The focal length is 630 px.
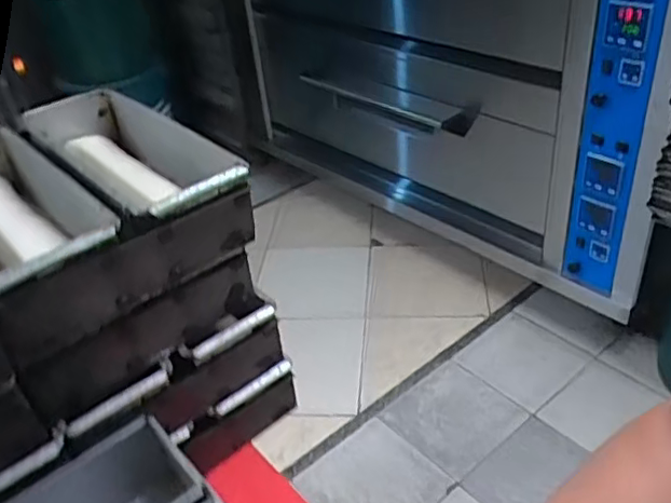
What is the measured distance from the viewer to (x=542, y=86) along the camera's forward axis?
5.617ft

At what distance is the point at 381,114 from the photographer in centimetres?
221.5

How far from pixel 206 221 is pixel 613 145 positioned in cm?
129.0

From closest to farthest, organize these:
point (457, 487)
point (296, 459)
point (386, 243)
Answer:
1. point (457, 487)
2. point (296, 459)
3. point (386, 243)

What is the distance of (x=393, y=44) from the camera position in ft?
7.298

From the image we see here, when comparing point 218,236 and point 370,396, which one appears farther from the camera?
point 370,396

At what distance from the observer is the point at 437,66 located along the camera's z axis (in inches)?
79.87

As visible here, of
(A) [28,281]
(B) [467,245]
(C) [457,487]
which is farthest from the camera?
(B) [467,245]

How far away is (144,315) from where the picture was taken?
0.705 metres

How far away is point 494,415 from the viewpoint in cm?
176.5

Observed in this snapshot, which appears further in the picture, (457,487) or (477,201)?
(477,201)

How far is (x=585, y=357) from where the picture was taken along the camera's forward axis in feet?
6.233

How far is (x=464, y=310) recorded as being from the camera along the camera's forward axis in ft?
7.271

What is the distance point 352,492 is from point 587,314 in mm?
954

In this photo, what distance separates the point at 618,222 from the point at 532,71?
465 millimetres

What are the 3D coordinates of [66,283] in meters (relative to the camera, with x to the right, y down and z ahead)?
(-0.248, 0.029, 0.583)

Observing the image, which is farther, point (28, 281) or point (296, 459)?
point (296, 459)

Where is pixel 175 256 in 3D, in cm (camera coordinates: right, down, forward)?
(-16.8, 0.5, 66.1)

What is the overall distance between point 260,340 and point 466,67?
1.380m

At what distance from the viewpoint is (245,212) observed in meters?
0.693

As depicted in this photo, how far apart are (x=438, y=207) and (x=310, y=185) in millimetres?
838

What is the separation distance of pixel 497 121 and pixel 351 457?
104.5 centimetres

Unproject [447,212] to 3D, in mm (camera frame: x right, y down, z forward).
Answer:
(384, -135, 2173)
